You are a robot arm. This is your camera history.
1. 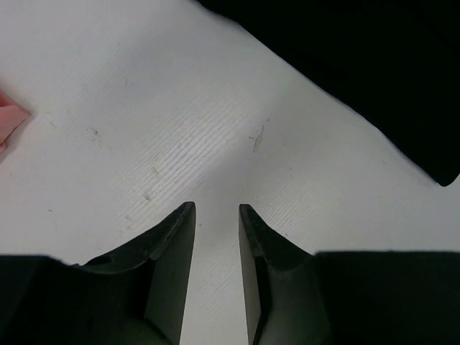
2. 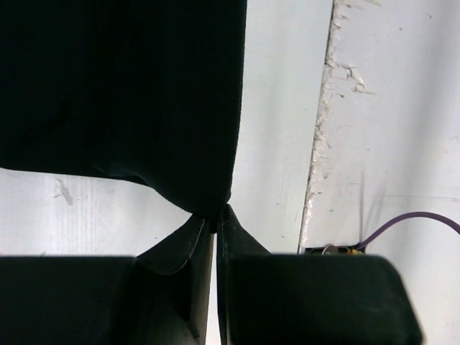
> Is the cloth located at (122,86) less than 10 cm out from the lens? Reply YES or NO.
NO
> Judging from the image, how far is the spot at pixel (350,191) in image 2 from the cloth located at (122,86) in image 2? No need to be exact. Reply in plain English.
Best guess: 33 cm.
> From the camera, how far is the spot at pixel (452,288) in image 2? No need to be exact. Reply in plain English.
About 52 cm from the camera.
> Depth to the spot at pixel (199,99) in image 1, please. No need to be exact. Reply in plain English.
That's 29 cm.
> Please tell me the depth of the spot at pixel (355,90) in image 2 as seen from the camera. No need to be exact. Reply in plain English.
38 cm or so.
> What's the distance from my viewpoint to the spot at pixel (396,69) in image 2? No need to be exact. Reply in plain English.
Around 39 cm.
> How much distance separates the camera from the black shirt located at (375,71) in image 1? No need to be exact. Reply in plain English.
Roughly 29 cm from the viewpoint.
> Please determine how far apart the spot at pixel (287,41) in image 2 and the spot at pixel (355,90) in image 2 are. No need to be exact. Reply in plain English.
About 12 cm apart.
